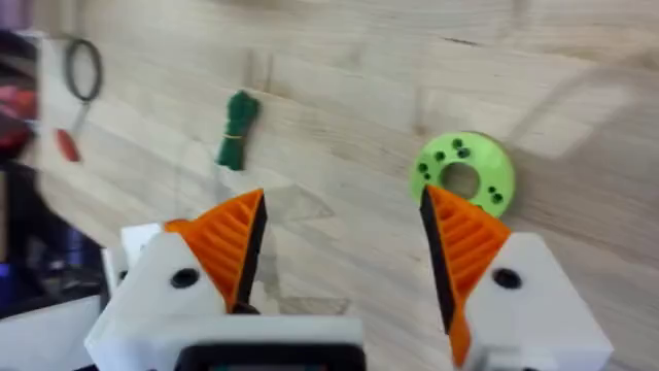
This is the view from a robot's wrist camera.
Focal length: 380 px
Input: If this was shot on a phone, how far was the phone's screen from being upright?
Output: Around 57°.
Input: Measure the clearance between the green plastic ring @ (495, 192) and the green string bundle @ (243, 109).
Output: Around 8.3 inches.
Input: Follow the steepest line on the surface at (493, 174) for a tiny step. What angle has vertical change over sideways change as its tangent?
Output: Around 2°.
